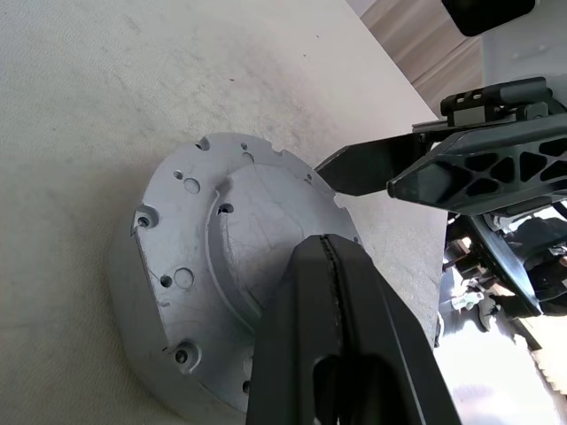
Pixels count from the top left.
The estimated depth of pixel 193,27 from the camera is 21.9 cm.
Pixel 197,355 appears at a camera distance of 7.9 cm.
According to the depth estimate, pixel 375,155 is 17.0 cm from the camera.
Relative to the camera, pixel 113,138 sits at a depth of 13.8 cm.
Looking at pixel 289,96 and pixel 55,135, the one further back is pixel 289,96.
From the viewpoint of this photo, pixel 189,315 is 8.0 cm away.
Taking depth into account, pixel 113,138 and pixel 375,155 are 11.6 cm apart.
